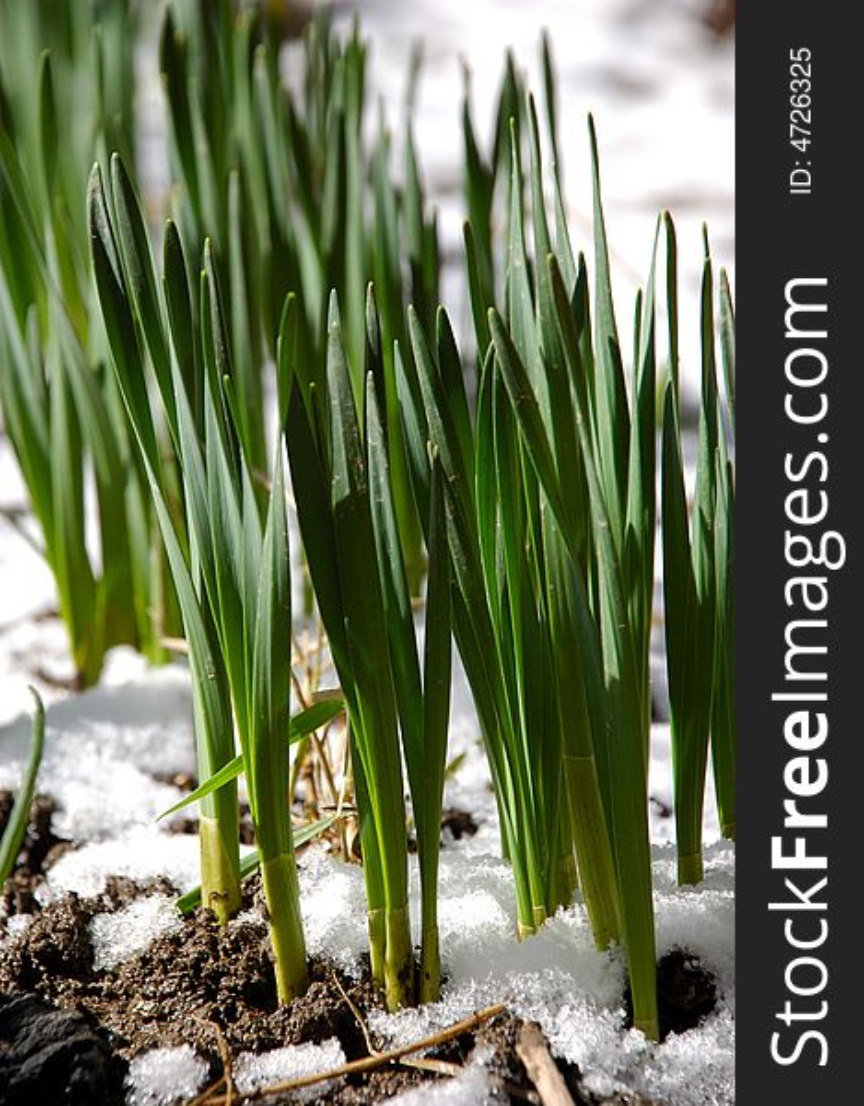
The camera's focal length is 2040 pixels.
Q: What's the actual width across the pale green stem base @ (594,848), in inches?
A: roughly 0.3 in
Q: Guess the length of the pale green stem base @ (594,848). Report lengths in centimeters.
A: roughly 4.5 cm
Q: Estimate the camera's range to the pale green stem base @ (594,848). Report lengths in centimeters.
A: roughly 47.8 cm
